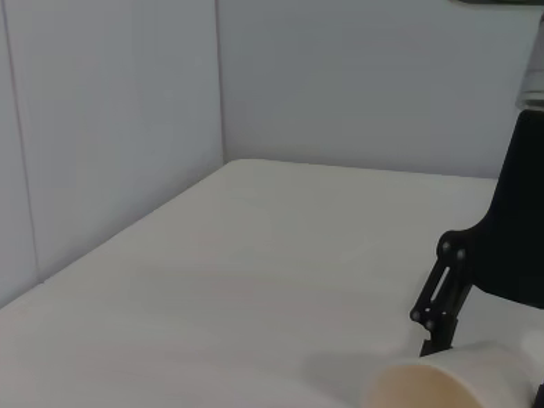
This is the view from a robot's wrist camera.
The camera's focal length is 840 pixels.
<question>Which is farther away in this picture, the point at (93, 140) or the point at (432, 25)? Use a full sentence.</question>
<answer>As for the point at (93, 140) and the point at (432, 25), the farther away is the point at (432, 25).</answer>
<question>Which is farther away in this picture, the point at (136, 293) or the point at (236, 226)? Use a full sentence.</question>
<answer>As for the point at (136, 293) and the point at (236, 226), the farther away is the point at (236, 226).</answer>
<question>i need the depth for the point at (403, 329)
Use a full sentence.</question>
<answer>The distance between the lens and the point at (403, 329) is 58.2 centimeters.</answer>
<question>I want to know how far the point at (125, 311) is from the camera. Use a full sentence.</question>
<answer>From where the picture was taken, the point at (125, 311) is about 60.9 centimeters away.</answer>
